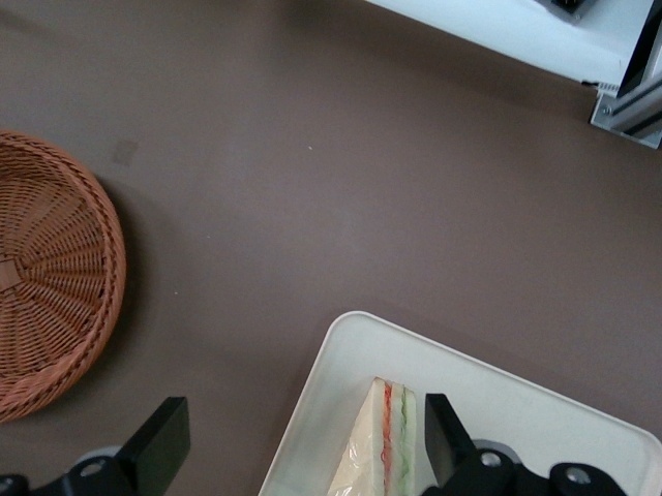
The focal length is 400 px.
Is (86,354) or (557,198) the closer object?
(86,354)

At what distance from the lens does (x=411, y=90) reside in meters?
0.46

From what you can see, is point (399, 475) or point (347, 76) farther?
point (347, 76)

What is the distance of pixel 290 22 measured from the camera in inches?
18.60

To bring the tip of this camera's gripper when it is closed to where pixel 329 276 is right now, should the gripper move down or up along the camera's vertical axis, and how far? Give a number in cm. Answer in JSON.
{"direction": "up", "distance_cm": 2.8}

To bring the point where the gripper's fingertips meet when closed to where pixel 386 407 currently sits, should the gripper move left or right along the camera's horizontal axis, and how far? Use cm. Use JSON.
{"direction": "right", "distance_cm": 6.5}

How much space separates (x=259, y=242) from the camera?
1.470ft

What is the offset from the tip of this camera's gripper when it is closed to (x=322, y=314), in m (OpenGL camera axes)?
(-0.001, -0.014, -0.276)

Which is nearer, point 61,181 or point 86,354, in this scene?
point 86,354

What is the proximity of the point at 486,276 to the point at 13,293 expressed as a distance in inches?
20.33

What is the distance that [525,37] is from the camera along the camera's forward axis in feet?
1.53

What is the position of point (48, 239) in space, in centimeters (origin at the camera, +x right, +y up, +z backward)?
(-31.5, 1.6, -43.9)

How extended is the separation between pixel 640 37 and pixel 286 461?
2.041 ft

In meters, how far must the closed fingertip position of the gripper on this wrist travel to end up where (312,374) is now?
0.28

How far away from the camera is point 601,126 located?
0.45m

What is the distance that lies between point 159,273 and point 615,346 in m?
0.51

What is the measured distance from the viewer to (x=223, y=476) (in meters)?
0.42

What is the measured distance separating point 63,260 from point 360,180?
0.34m

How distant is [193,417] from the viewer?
16.95 inches

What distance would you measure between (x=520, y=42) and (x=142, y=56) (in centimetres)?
44.6

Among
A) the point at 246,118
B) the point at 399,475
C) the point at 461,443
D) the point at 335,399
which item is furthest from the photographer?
the point at 246,118

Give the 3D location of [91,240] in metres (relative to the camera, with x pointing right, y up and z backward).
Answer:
(-0.266, 0.015, -0.437)

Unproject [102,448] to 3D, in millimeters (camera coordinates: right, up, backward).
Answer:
(-248, -210, -428)

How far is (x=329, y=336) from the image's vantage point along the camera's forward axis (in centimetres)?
43.2

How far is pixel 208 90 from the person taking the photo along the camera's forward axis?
46.6 centimetres

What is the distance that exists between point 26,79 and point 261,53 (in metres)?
0.28

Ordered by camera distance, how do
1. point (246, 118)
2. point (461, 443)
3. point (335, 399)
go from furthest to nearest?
point (246, 118), point (335, 399), point (461, 443)
